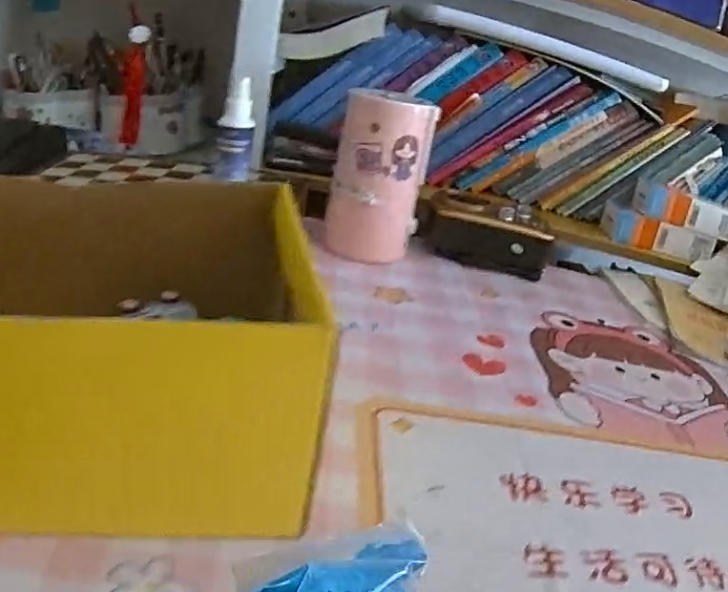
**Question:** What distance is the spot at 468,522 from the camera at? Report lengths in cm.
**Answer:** 37.2 cm

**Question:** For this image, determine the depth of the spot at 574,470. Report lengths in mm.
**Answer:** 438 mm

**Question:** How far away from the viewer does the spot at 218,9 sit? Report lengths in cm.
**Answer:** 97.6 cm

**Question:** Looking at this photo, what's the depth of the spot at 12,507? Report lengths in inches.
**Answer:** 11.5 in

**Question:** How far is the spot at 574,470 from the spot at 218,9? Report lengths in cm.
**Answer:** 83.6 cm

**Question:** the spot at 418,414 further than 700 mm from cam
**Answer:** No

